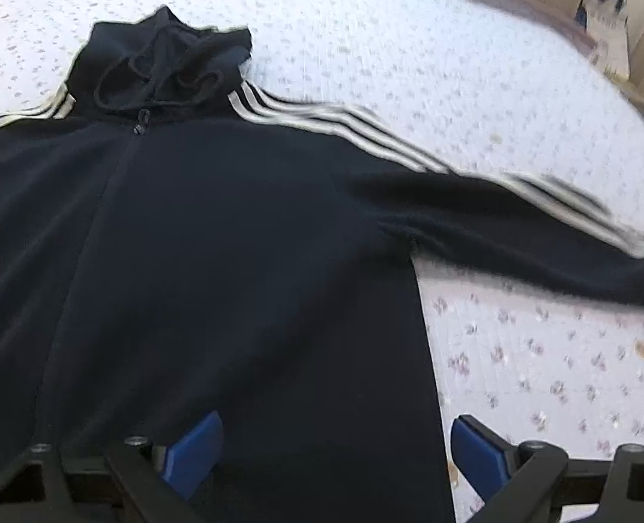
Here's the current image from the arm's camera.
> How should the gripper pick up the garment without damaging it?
Pinch a fold of the fabric gently, keeping clear of the zipper pull, and lift slowly.
> Looking at this photo, what's the depth of the dark navy hooded jacket located at x=195, y=246? In millimeters, please. Number only.
338
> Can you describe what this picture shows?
A dark zip-up jacket with white stripes along its sleeves is spread out on a white floral-patterned surface, with two blue-tipped gripper fingers at the bottom of the view.
> I'd like to know the distance between the spot at x=28, y=7 and the point located at x=605, y=17. In millimeters, please. Number only.
2080
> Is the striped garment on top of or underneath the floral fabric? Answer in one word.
On
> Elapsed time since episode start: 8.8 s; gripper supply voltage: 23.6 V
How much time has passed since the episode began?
8.8 s
> Which object has the greater depth, the spot at x=394, y=95 or the bed located at x=459, y=65?
bed located at x=459, y=65
